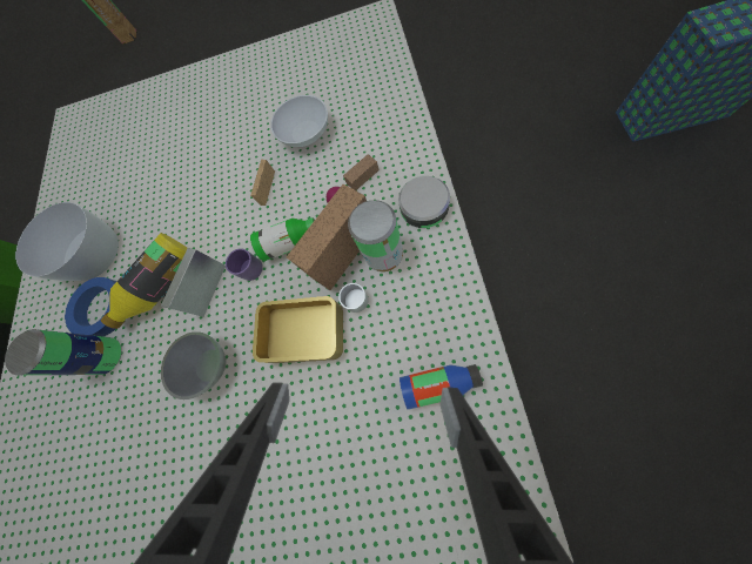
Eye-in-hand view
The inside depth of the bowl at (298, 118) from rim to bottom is 3.4 centimetres.
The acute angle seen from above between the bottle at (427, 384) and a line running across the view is 13°.
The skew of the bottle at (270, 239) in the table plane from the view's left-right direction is 18°.
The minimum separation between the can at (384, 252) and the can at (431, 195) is 3.5 centimetres.
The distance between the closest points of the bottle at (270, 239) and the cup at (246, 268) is 1.1 centimetres.
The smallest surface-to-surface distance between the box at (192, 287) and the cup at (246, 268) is 3.1 centimetres.
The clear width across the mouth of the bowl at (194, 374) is 9.3 centimetres.
